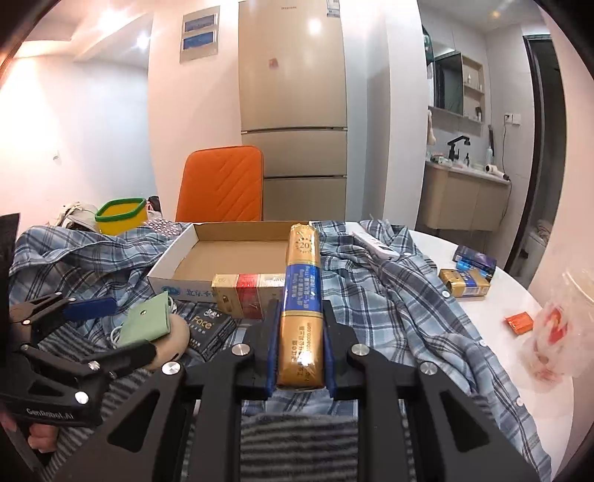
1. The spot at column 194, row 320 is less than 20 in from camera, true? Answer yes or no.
Yes.
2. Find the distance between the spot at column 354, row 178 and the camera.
Approx. 64.5 in.
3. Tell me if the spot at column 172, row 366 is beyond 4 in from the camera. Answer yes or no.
No.
